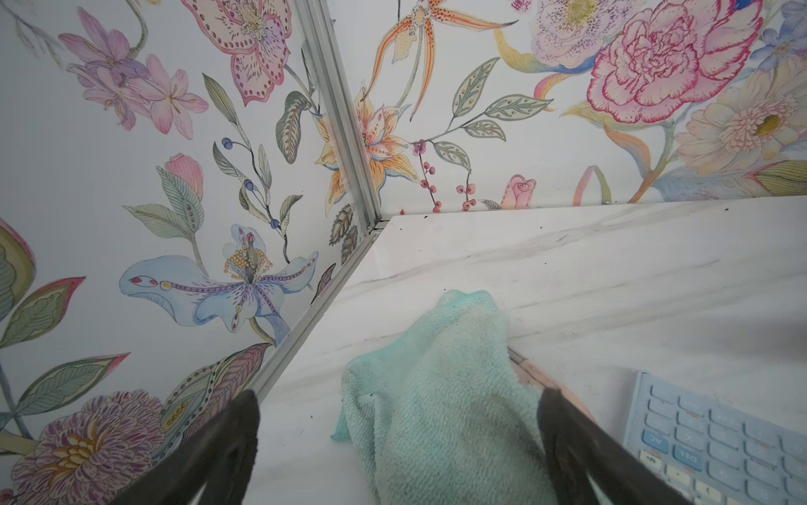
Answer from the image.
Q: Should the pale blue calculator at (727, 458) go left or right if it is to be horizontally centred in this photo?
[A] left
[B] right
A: A
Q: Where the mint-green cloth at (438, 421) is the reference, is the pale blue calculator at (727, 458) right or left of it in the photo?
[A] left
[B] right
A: B
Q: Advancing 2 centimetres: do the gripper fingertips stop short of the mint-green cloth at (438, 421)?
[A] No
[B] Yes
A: B
